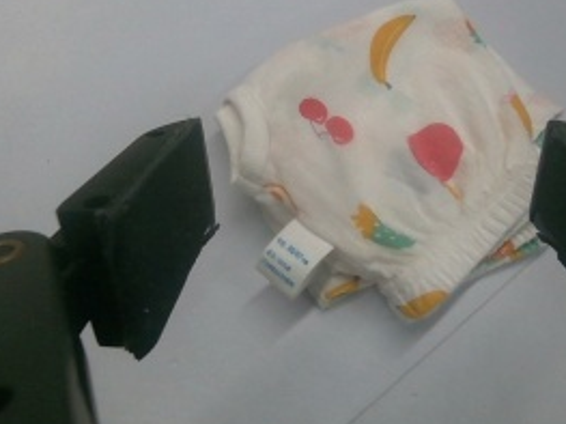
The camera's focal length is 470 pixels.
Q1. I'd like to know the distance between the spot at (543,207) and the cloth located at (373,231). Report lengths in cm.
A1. I'd say 9.0 centimeters.

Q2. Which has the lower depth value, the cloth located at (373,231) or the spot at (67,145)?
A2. That's the cloth located at (373,231).

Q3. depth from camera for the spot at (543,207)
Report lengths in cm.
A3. Somewhere near 9.8 centimeters.

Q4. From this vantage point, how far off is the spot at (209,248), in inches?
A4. Somewhere near 8.4 inches.

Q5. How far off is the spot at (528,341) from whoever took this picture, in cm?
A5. Depth: 19.0 centimeters.

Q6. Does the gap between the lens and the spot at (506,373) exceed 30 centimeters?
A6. no

